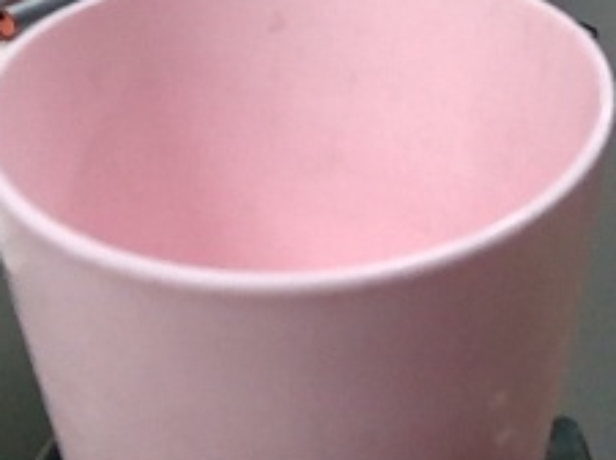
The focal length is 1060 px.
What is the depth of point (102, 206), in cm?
13.5
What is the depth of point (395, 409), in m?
0.095
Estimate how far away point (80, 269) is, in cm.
8.8
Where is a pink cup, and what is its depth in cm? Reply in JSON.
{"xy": [291, 193], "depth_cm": 15.4}
